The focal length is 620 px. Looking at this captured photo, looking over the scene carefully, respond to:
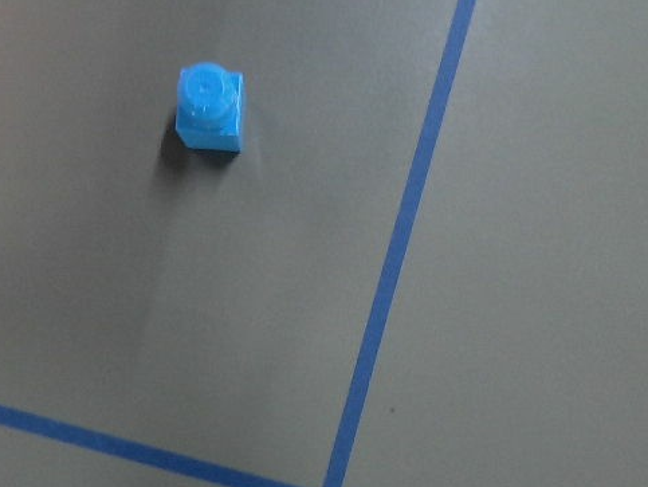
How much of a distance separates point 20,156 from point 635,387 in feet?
1.190

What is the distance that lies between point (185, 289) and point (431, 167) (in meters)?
0.153

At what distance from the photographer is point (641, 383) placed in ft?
1.158

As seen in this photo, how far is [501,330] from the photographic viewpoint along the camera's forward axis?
0.348m

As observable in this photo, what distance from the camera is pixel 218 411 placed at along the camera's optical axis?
33.2 centimetres

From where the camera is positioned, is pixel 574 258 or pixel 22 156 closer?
pixel 22 156

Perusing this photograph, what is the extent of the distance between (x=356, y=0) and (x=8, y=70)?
0.197 m

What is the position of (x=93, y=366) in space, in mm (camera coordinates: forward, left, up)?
(328, 123, -66)

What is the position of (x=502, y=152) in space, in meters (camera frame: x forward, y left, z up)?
(0.356, -0.101, 0.052)

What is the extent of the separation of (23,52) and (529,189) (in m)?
0.292

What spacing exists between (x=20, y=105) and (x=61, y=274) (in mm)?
95

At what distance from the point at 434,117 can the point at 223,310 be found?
0.160 meters

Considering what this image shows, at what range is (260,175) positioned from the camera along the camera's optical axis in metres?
0.343

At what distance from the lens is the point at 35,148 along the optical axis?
333mm

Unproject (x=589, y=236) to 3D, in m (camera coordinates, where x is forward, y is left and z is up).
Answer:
(0.356, -0.151, 0.004)

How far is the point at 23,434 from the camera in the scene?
32.2cm

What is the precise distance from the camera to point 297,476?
1.092 ft

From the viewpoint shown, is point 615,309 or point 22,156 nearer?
point 22,156

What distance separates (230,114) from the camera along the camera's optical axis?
300 millimetres

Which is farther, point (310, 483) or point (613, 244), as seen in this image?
point (613, 244)

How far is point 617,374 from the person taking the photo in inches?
13.86
